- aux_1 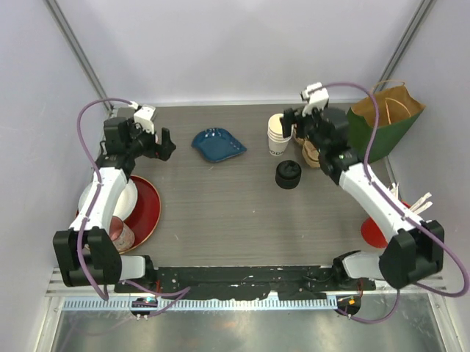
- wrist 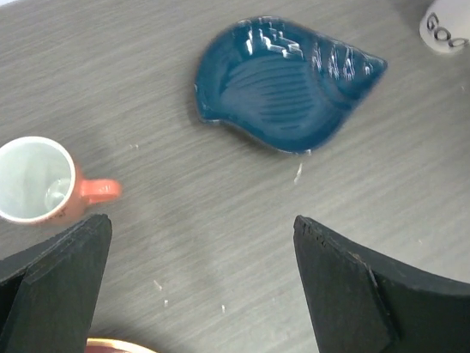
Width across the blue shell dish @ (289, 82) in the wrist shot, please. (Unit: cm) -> 16.8 centimetres
